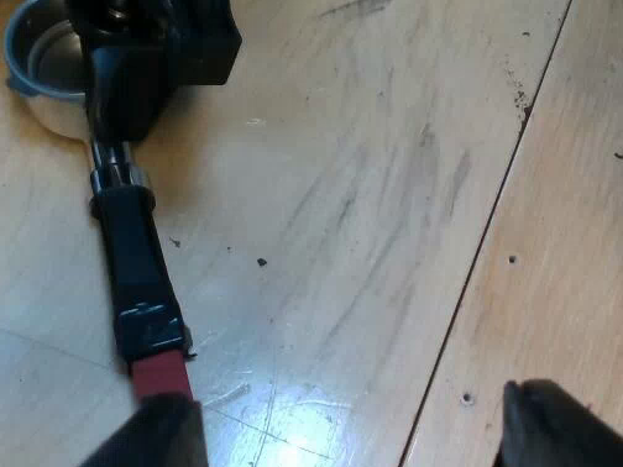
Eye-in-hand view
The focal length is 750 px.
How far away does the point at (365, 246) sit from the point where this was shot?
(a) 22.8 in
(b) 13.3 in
(b)
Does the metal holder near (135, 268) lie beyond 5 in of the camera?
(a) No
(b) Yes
(b)
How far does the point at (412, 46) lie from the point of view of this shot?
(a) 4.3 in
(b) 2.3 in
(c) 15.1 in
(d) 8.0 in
(c)
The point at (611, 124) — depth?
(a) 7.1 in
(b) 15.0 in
(b)
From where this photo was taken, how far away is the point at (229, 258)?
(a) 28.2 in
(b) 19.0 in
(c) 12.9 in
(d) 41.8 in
(c)
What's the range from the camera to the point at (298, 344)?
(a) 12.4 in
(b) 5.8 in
(a)
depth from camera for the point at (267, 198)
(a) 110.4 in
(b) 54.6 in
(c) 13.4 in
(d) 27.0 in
(c)
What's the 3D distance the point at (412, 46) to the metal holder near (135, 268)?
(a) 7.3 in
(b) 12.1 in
(a)
